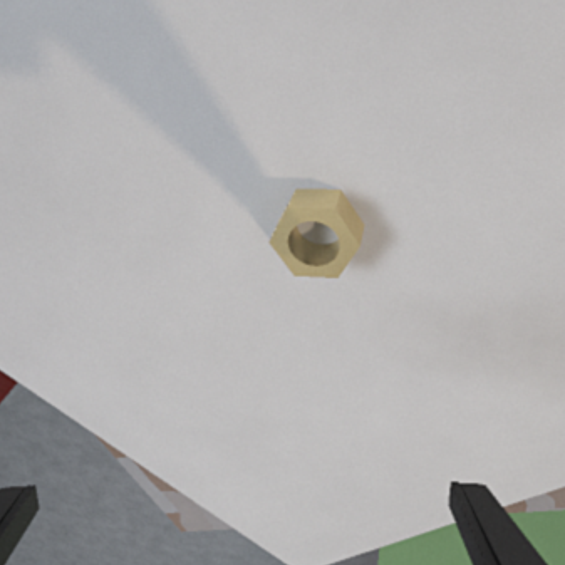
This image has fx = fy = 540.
point (15, 436) vs point (312, 517) farther = Point (15, 436).
3D dist the nut near (316, 253) to point (312, 517) = 17.1 centimetres.
closest between point (406, 168) and point (344, 515) = Point (406, 168).
camera depth of the nut near (316, 253) = 18.2 centimetres.
distance to point (233, 507) minus distance to point (431, 264) = 11.7 centimetres.
Distance (point (344, 515), point (406, 168)) = 19.4 centimetres.
point (186, 369) distance from viewpoint = 24.1 centimetres.
